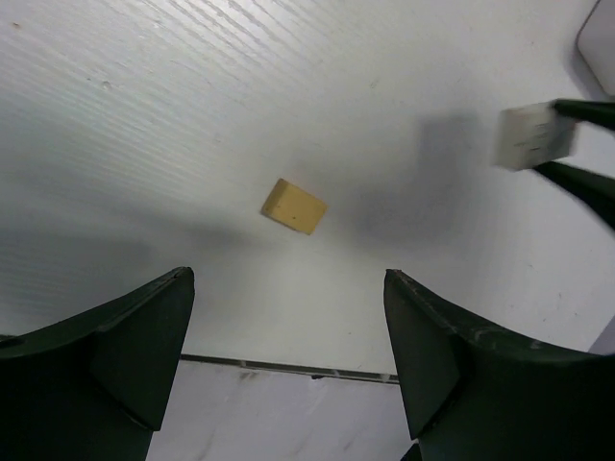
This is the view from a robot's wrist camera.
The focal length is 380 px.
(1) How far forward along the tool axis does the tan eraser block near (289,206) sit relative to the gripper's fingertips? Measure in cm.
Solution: 6.7 centimeters
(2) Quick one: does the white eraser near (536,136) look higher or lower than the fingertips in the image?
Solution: higher
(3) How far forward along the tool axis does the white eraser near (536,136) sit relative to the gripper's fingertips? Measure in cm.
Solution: 8.2 centimeters
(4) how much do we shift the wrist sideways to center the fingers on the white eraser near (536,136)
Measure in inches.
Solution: 5.0 inches to the right
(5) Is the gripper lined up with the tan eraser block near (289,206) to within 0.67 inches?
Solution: nope
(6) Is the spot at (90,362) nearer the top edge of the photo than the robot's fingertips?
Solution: nope
